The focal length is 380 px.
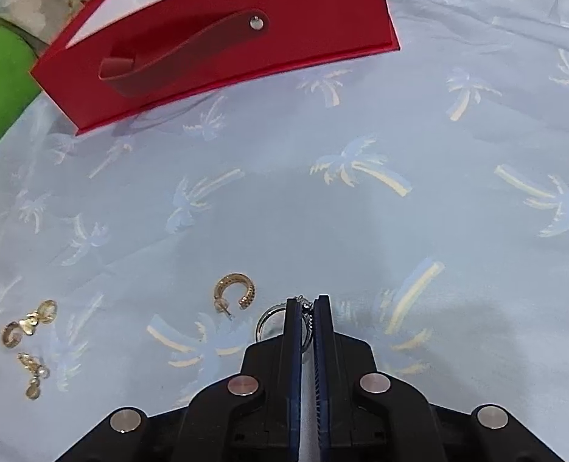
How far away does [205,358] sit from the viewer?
146 mm

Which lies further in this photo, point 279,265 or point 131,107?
point 131,107

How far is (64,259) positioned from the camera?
0.715 ft

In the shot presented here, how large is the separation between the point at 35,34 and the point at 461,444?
74.7 centimetres

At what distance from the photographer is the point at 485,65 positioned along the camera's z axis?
0.21 meters

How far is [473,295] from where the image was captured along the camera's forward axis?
128 mm

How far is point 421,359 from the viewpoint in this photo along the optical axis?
0.12 metres

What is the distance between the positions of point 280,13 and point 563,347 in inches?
10.29

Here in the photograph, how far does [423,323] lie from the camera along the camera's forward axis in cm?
12.8

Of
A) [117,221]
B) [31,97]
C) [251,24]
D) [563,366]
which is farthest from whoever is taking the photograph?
[31,97]

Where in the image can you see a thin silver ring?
(270, 319)

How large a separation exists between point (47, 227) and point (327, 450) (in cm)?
27.1

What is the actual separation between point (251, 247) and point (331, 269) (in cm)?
4.2

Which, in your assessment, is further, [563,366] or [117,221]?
[117,221]

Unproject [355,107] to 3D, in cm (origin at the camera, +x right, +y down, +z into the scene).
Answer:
(4.4, -7.7, 22.3)

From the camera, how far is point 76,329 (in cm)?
17.6

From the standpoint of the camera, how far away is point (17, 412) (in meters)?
0.15

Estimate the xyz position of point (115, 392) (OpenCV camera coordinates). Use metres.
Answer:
(-0.077, 0.073, 0.147)

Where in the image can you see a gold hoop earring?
[233, 290]
